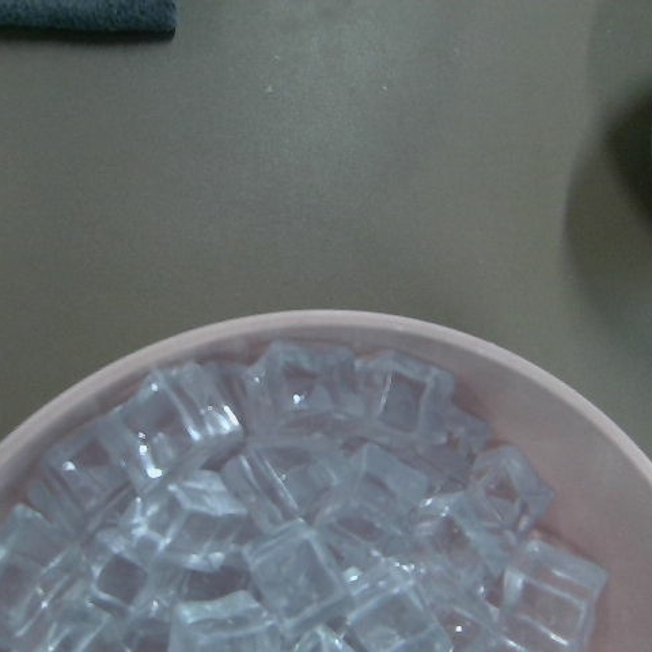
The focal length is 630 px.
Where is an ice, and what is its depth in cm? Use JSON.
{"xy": [231, 624], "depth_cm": 15.4}
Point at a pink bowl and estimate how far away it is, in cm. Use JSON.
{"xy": [611, 508], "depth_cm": 16.9}
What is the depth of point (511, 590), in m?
0.169
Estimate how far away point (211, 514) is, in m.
0.161
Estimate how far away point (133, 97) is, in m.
0.236
